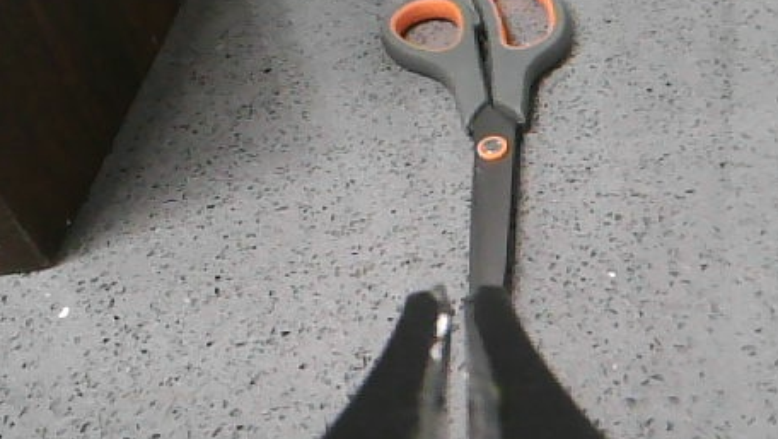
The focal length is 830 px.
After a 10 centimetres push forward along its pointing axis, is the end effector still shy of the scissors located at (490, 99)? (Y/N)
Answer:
Y
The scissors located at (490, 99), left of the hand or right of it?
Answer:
right
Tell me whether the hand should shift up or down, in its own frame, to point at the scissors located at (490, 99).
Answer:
down
